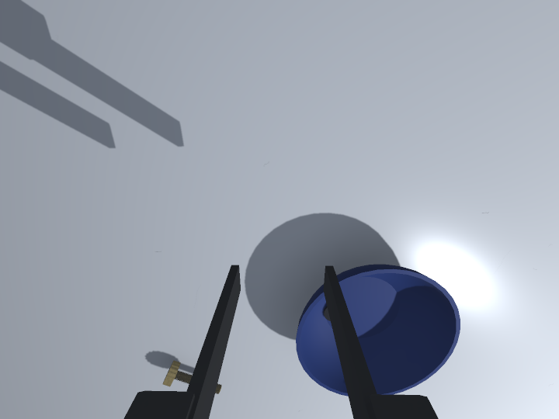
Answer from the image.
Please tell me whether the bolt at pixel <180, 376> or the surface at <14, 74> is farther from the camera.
I'd go with the bolt at pixel <180, 376>.
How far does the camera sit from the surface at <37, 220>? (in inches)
I'd say 7.2 in.
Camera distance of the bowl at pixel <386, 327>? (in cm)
Roughly 21.6 cm.
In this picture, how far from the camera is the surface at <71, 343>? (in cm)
About 22.1 cm.
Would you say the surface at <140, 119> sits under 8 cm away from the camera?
no
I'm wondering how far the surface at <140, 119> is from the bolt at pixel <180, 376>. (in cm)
About 22.2 cm.
